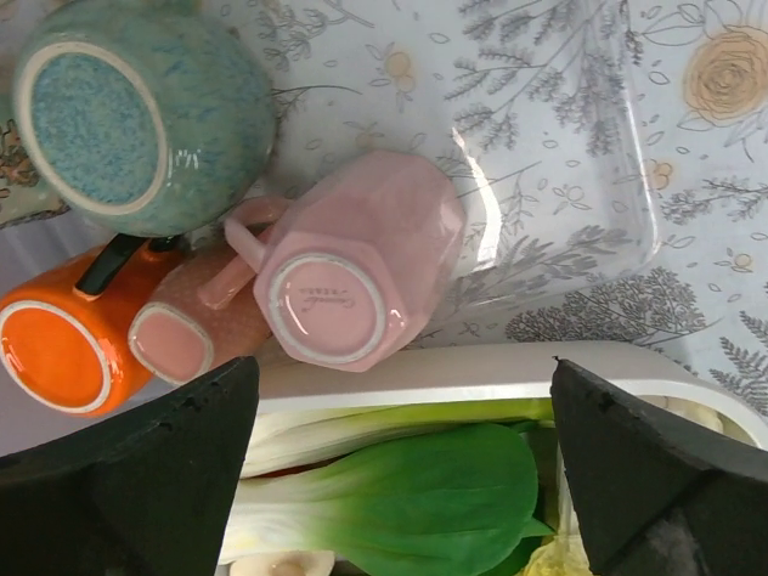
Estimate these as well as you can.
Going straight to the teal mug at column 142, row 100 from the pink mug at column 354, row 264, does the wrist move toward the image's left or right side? Left
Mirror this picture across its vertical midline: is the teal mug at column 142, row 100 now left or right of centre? Right
